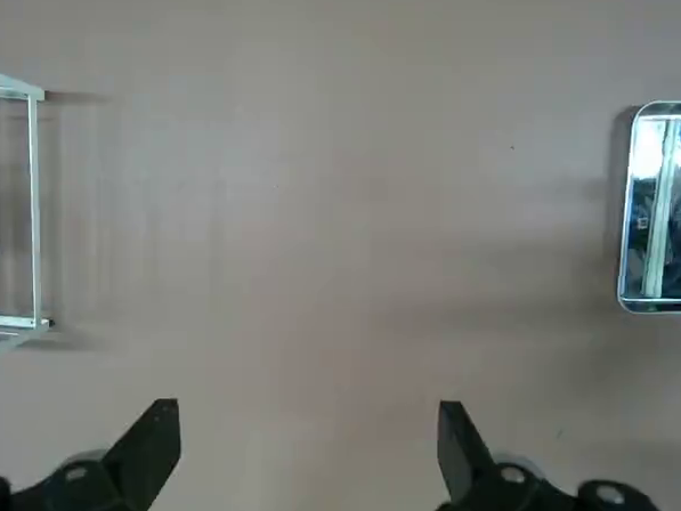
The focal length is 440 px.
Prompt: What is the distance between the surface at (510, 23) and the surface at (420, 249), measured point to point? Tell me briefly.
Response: Estimated: 0.297 m.

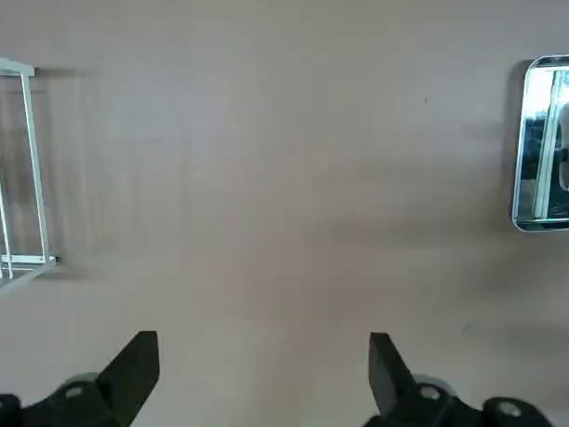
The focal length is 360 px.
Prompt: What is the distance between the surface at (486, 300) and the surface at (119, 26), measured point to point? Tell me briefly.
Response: Estimated: 0.735 m.

